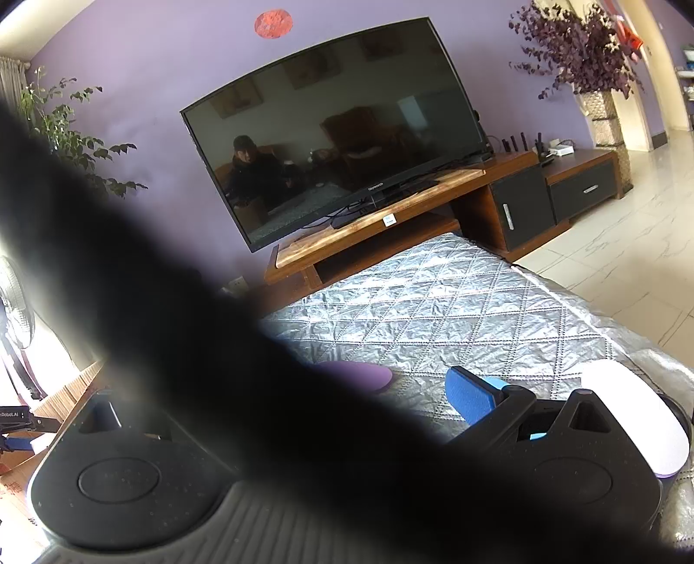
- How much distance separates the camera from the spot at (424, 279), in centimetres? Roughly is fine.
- Roughly 49 cm.
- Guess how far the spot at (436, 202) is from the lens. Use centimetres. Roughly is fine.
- Roughly 103 cm.
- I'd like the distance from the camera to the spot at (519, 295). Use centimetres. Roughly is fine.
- Roughly 34 cm.
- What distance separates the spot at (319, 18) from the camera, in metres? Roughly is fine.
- Roughly 1.08 m.
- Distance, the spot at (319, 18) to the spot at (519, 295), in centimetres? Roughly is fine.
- Roughly 150 cm.
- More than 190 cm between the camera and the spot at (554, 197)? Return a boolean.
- False
